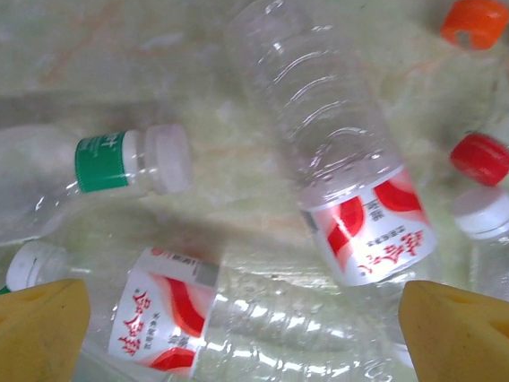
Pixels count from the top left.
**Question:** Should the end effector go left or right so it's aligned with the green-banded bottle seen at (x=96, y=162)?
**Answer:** Left, as far as I can tell.

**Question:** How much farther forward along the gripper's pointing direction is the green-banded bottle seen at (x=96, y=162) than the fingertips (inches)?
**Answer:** 3.8 inches ahead.

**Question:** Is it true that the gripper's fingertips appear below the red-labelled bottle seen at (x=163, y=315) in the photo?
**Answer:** No.

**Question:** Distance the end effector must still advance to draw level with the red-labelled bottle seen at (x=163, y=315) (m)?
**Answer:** Roughly 0.055 meters ahead of the tips.

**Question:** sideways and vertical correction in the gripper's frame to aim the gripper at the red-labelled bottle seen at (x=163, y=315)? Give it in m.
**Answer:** Shift 0.043 meters to the left and 0.088 meters down.

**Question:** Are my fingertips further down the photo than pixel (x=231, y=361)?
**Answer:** No.

